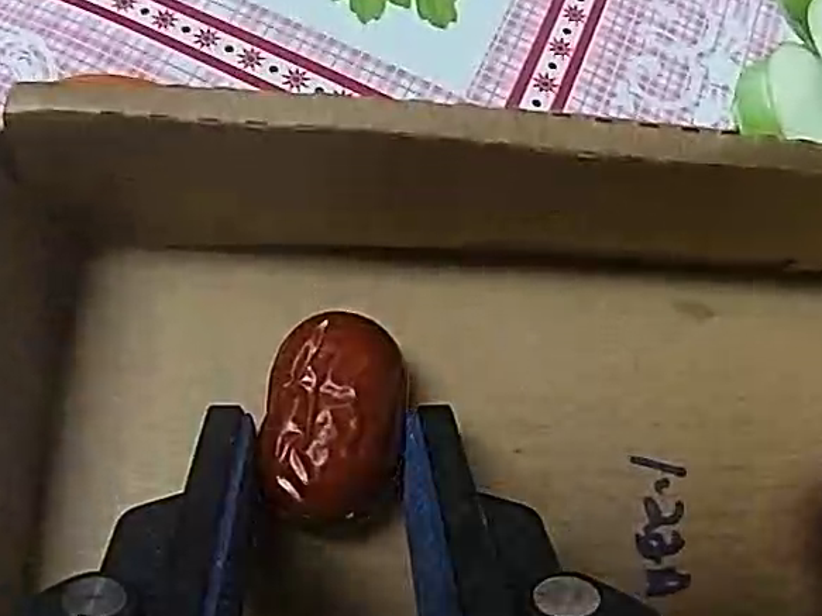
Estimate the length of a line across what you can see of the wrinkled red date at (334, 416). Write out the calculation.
Physical size ≈ 3.1 cm
Endpoints: (317, 529), (351, 312)
Size in pixels = √((351 - 317)² + (529 - 312)²) = 220 px
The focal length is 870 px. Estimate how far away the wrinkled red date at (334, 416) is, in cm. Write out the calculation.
Depth = focal length · physical size / size in pixels = 870 · 3.1 / 220 = 12.3 cm
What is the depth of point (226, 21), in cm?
16.3
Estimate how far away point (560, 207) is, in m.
0.123
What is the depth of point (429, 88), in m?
0.159
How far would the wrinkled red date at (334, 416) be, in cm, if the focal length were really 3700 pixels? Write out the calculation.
Depth = focal length · physical size / size in pixels = 3700 · 3.1 / 220 = 52.1 cm
